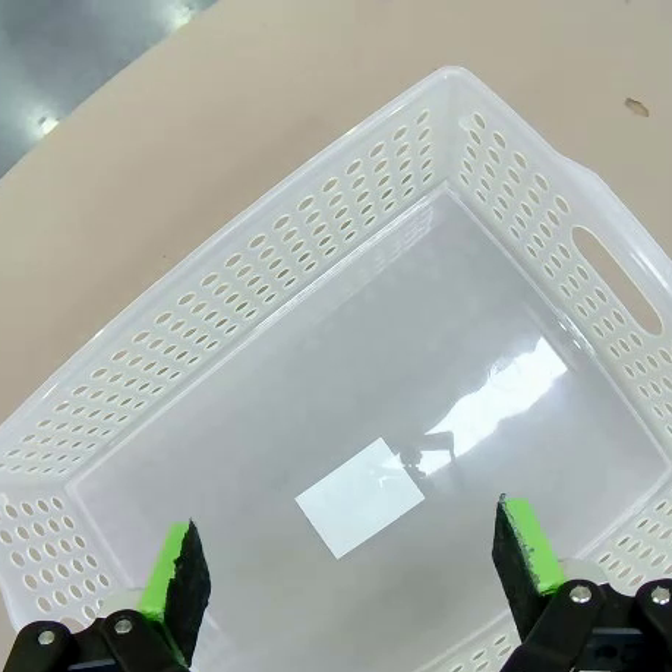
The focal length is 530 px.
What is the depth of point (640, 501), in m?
0.236
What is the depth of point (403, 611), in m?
0.237
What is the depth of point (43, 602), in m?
0.199
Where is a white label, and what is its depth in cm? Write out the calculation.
Pixel: (359, 498)
Endpoints: (315, 530), (402, 468)
Span in pixels = √((402 − 315)² + (530 − 468)²) = 107 px
Physical span ≈ 5.1 cm
Depth = focal length × physical span ÷ span in pixels = 530 × 5.1 ÷ 107 = 25.3 cm
